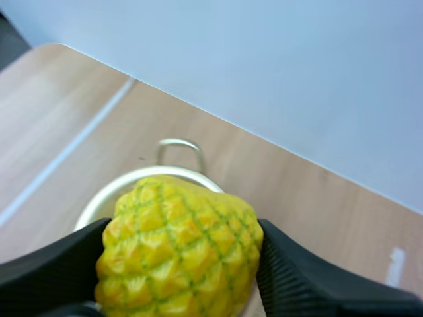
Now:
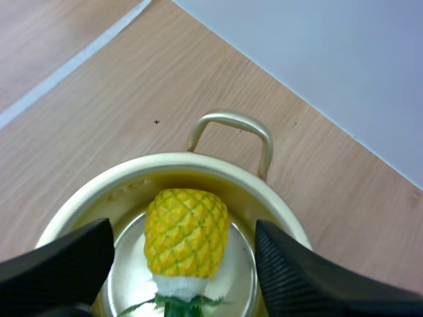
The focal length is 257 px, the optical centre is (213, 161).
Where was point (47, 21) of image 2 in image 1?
[66, 110]
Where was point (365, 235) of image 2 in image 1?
[292, 206]
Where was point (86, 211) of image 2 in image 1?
[102, 206]
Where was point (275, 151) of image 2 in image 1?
[223, 162]
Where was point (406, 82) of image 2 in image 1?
[306, 102]
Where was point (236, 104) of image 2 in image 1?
[193, 138]
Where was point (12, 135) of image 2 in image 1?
[50, 182]
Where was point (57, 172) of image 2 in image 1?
[81, 201]
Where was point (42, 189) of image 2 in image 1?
[72, 212]
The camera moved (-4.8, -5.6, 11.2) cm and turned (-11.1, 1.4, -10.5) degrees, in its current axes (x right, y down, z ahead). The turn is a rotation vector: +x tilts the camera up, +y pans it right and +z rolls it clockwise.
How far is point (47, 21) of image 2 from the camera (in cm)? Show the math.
In image 1: (66, 110)
Lens distortion: small
Corrected for the turn = (66, 110) rotated by (11.1, -1.4, 10.5) degrees = (64, 25)
Parallax in x = 64 - 47 = 17 px
Pixels from centre = 64 - 213 = -149 px
Depth = (focal length * move right - pixels from centre * move ahead) / parallax = (257 * (-4.8) - (-149) * 11.2) / 17 = (-1233.6 - (-1668.8)) / 17 = 435.2 / 17 = 25.6 cm
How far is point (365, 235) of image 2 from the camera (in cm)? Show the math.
In image 1: (292, 206)
Lens distortion: small
Corrected for the turn = (292, 206) rotated by (11.1, -1.4, 10.5) degrees = (279, 169)
Parallax in x = 279 - 365 = -86 px
Pixels from centre = 279 - 213 = 66 px
Depth = (focal length * move right - pixels from centre * move ahead) / parallax = (257 * (-4.8) - 66 * 11.2) / (-86) = (-1233.6 - 739.2) / (-86) = -1972.8 / (-86) = 22.9 cm
